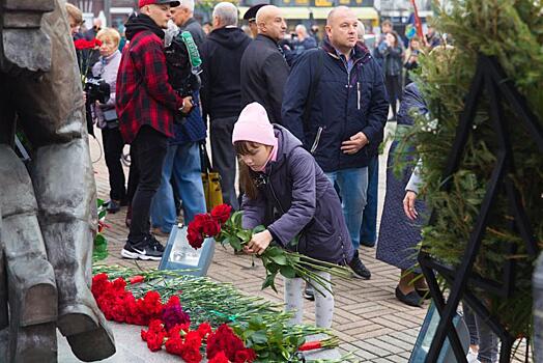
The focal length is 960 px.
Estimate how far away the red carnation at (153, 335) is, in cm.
385.5
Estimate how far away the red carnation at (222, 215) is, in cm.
425.8
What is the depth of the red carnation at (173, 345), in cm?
374.4
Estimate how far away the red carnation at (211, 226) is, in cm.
418.8
